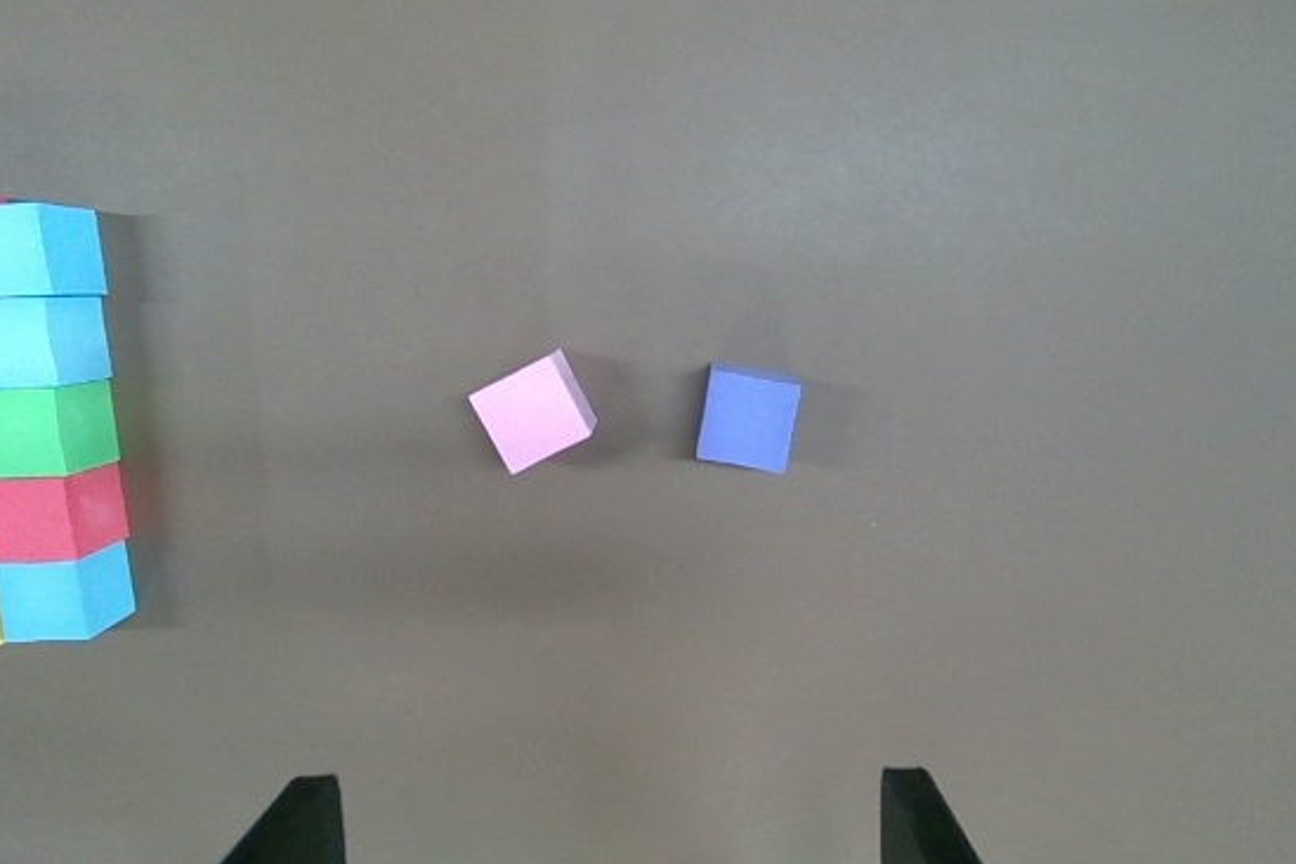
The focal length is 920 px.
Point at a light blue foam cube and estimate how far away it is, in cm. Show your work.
Location: (50, 598)
Opposite edges: (59, 563), (72, 637)
Size in pixels = √((72 - 59)² + (637 - 563)²) = 75 px
Actual size ≈ 5.4 cm
Distance = focal length × actual size / size in pixels = 920 × 5.4 / 75 = 66.2 cm
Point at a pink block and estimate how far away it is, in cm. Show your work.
Location: (534, 414)
Opposite edges: (490, 435), (580, 390)
Size in pixels = √((580 - 490)² + (435 - 390)²) = 101 px
Actual size ≈ 6.7 cm
Distance = focal length × actual size / size in pixels = 920 × 6.7 / 101 = 61.0 cm
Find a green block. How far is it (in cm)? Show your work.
Location: (36, 433)
Opposite edges: (42, 390), (50, 475)
Size in pixels = √((50 - 42)² + (475 - 390)²) = 85 px
Actual size ≈ 5.8 cm
Distance = focal length × actual size / size in pixels = 920 × 5.8 / 85 = 62.8 cm
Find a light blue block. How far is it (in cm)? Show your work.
Location: (24, 343)
Opposite edges: (35, 298), (35, 385)
Size in pixels = 385 - 298 = 87 px
Actual size ≈ 5.8 cm
Distance = focal length × actual size / size in pixels = 920 × 5.8 / 87 = 61.3 cm
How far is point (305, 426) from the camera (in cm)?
67.0
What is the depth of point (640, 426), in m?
0.664
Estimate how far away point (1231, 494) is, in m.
0.661
